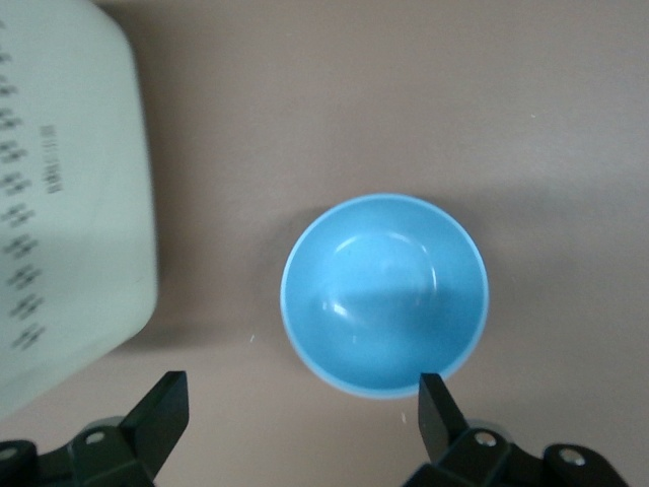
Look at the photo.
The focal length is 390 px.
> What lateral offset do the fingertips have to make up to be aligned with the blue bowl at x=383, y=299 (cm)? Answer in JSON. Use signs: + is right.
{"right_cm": 5.3}
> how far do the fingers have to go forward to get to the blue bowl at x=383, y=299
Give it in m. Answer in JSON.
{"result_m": 0.140}
